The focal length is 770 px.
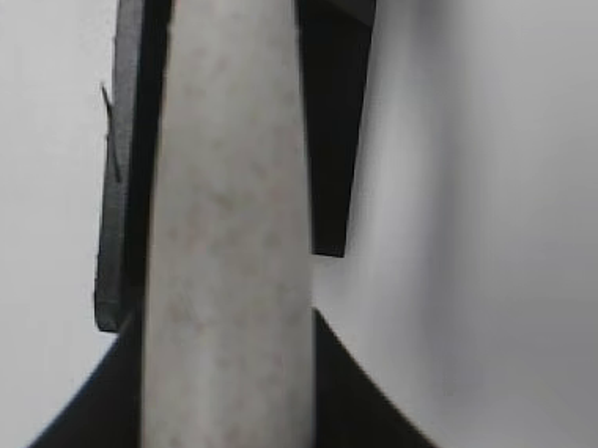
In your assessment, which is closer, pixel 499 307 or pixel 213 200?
pixel 213 200

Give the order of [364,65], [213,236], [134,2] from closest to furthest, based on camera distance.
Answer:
[213,236]
[134,2]
[364,65]

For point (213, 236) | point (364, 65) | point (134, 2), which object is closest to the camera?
point (213, 236)

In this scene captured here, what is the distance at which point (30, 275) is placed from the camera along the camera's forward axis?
10.62 inches

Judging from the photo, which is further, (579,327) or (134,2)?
(579,327)

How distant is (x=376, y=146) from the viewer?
0.841ft

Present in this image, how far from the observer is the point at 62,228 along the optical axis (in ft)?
0.88

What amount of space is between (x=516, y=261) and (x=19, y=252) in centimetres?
17.0

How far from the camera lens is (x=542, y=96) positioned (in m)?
0.25

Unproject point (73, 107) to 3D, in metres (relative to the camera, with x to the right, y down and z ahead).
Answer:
(-0.077, -0.040, 0.260)

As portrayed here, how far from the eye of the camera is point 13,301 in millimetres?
272

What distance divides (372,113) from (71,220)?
0.11 meters

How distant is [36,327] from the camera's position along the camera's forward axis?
27.3cm

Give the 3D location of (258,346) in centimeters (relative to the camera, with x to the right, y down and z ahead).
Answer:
(-0.4, 1.3, 8.5)

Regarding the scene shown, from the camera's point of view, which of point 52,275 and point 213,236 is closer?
point 213,236

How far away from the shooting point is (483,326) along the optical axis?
26.4 cm

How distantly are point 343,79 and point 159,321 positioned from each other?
0.571 ft

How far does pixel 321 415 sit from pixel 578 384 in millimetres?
198

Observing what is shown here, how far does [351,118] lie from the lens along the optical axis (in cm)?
25.1

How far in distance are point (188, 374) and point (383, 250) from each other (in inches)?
7.16

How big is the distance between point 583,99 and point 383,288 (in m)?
0.09

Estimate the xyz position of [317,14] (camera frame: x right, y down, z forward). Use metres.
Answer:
(0.005, -0.058, 0.213)

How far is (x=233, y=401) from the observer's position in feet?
0.27
